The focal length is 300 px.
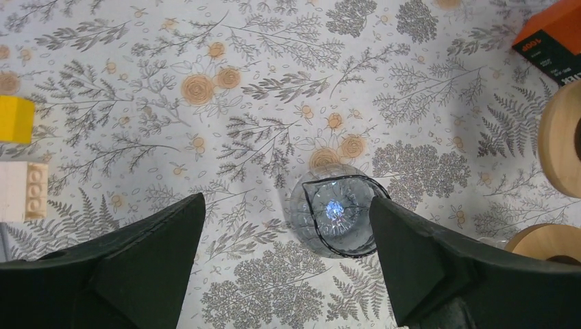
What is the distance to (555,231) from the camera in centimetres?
28.5

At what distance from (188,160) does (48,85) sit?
190 mm

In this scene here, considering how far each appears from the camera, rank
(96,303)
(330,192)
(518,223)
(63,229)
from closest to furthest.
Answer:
(96,303) → (330,192) → (63,229) → (518,223)

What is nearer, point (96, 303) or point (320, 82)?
point (96, 303)

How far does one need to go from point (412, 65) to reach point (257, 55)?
20.3 cm

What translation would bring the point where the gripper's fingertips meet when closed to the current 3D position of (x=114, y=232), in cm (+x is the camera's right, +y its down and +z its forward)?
(-5.5, 0.2, -5.4)

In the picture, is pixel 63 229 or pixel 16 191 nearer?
pixel 16 191

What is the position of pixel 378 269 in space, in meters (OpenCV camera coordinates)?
(0.107, 0.126, 0.364)

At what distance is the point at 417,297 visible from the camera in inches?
3.78

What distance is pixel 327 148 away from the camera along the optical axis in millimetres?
370

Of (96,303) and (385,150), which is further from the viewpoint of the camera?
(385,150)

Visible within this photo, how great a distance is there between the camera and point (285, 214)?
360 millimetres

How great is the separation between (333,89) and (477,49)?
21.0 cm

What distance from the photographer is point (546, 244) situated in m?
0.28

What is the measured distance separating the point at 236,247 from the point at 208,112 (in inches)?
6.62

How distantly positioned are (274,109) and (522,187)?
1.126ft

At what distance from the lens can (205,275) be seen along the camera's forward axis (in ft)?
1.14

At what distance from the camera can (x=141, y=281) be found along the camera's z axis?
3.45 inches

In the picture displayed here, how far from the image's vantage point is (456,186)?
0.38 m

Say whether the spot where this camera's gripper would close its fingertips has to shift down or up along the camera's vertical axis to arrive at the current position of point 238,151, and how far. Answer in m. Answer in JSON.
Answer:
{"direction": "up", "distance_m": 0.038}

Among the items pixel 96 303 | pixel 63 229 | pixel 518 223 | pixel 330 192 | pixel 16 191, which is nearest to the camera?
pixel 96 303

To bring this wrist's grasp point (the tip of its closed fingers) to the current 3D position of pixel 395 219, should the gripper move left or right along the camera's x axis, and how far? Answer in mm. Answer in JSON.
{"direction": "right", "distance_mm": 43}

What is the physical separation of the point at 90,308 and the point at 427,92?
41.3 cm

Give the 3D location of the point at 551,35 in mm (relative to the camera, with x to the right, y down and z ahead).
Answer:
(316, -161, 355)

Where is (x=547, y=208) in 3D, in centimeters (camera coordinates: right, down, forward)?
(34.0, 5.4, 38.8)

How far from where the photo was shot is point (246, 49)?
0.37m

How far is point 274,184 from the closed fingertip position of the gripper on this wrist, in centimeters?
21.3
